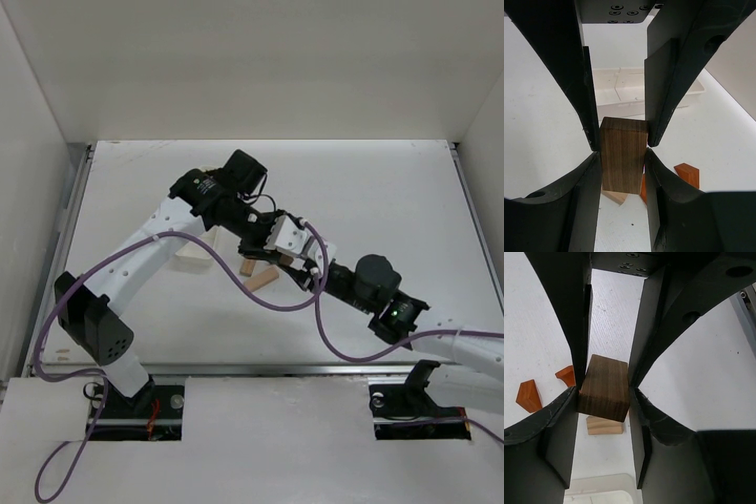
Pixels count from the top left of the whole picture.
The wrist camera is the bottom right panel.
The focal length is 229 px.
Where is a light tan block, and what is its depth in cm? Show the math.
Position in the image: (604, 425)
Edge pixels: (586, 425), (623, 425)
Size in pixels = 623 - 586 = 37 px
True size ≈ 6.3 cm
Distance = focal length * true size / size in pixels = 229 * 6.3 / 37 = 39.0 cm
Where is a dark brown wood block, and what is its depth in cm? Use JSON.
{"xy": [604, 387], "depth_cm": 14.4}
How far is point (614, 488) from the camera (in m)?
0.342
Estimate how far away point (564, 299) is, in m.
0.096
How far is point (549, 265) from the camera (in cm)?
8.0
